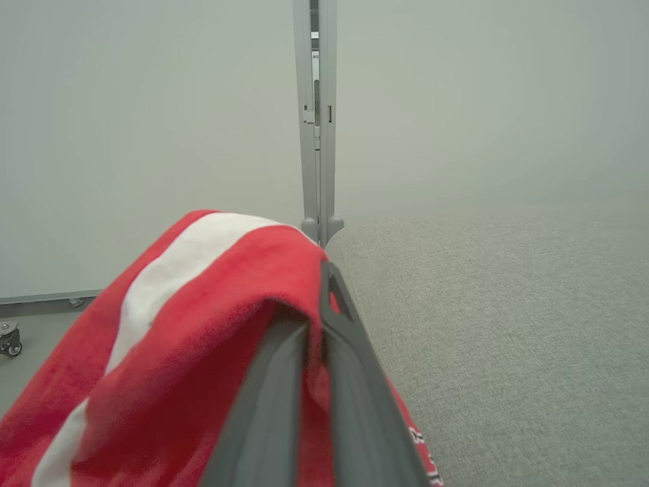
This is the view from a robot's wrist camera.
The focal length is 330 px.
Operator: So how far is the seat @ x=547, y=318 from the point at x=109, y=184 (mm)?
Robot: about 839 millimetres
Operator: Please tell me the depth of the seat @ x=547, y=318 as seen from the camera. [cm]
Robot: about 32.4 centimetres
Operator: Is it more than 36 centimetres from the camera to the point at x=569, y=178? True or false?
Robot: true
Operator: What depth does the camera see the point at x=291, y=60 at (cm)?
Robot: about 67.7 centimetres
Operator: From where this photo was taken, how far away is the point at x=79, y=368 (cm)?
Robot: about 11.9 centimetres
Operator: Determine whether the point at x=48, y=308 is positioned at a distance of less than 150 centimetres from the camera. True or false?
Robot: true
